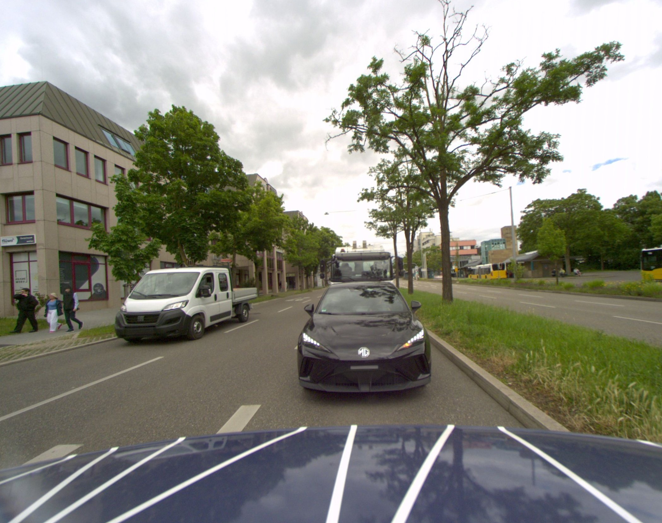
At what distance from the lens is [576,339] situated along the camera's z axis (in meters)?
5.53

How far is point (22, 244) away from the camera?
17.4 m

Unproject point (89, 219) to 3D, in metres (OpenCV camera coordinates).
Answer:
(-15.33, -2.58, 20.03)

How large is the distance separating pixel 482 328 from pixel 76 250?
22.7m

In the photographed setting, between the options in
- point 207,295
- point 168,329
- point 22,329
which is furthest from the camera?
point 22,329

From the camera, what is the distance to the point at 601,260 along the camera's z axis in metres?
59.2

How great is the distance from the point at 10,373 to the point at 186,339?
11.6 ft

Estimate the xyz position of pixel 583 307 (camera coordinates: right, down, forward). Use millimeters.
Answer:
(11718, 2126, 12216)

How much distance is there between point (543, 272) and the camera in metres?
46.1

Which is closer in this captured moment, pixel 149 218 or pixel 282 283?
pixel 149 218

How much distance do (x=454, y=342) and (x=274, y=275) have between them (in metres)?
37.8

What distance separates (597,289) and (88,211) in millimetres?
32709

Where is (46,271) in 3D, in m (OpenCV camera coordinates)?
(-15.42, 0.62, 17.08)

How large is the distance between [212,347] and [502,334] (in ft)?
24.4

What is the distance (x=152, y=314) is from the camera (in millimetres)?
7978

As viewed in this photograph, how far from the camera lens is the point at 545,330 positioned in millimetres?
6212

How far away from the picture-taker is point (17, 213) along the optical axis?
20.5 meters

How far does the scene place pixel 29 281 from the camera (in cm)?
1774

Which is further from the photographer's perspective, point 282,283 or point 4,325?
point 282,283

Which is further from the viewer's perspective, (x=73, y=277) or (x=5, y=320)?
(x=73, y=277)

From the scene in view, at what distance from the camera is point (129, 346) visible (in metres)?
8.72

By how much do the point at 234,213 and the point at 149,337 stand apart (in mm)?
10755

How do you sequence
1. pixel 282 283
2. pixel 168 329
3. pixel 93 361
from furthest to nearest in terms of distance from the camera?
1. pixel 282 283
2. pixel 168 329
3. pixel 93 361
